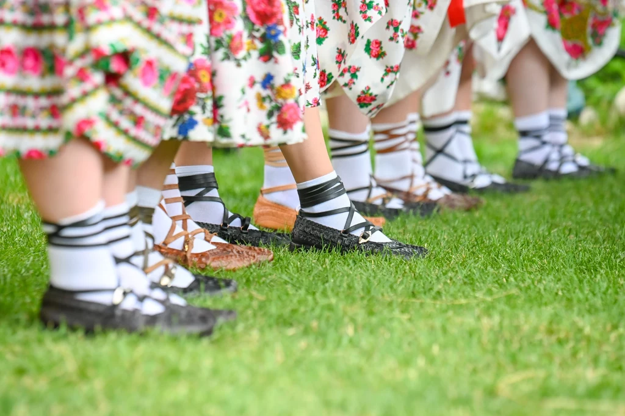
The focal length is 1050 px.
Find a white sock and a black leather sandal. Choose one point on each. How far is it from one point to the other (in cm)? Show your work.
White sock: at (82, 255), depth ≈ 131.0 cm
Black leather sandal: at (126, 317), depth ≈ 130.9 cm
Difference across the image ≈ 9.5 cm
Depth difference = 131.0 - 130.9 = 0.1 cm
Straight-line distance = √(difference across the image² + depth difference²) = √(9.5² + 0.1²) = 9.5 cm
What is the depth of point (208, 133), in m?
1.395
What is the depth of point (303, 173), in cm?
173.4
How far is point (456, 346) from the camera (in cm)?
131.4
